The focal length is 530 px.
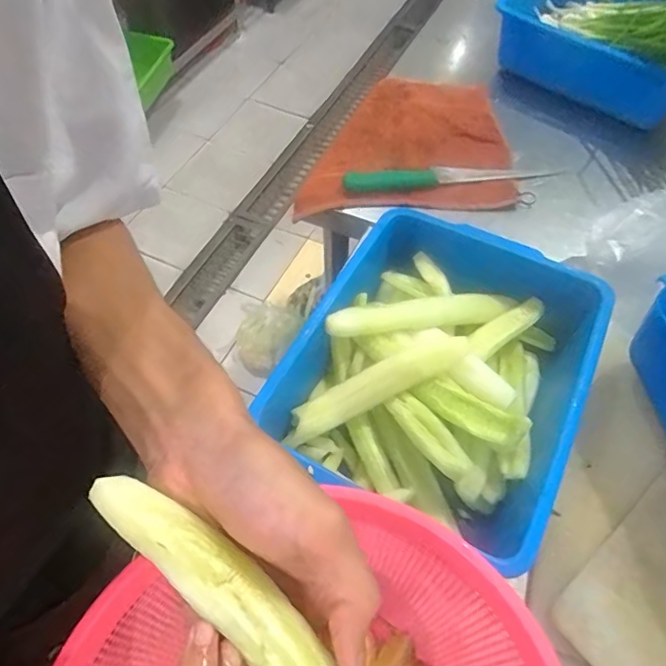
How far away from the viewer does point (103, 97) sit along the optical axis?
29.8 cm

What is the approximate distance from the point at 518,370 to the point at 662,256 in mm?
194

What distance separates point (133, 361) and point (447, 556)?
0.720ft

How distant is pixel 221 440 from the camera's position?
8.62 inches

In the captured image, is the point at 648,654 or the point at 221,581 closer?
the point at 221,581

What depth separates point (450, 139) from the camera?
2.419ft

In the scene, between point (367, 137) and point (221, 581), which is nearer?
point (221, 581)

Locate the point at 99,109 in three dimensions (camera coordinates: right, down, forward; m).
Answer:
(-0.133, -0.127, 0.300)

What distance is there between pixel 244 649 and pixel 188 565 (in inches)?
1.49

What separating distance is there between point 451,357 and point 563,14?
683 mm

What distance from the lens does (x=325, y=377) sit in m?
0.51

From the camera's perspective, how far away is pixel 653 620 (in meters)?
0.41

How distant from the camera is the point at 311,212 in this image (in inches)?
27.13

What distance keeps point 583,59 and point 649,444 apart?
0.57m

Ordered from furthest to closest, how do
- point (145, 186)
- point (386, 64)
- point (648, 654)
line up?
1. point (386, 64)
2. point (648, 654)
3. point (145, 186)

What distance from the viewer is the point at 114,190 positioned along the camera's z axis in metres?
0.34

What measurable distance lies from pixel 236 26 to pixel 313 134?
2.269 ft

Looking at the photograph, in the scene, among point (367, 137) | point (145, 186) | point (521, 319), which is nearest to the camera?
point (145, 186)

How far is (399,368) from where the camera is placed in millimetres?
491

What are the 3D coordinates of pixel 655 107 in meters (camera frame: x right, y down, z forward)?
(0.435, -0.304, 0.711)

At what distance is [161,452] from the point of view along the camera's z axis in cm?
23.5

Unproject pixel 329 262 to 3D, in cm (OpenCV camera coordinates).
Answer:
(-0.5, -10.5, 78.3)

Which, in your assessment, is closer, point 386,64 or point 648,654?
point 648,654
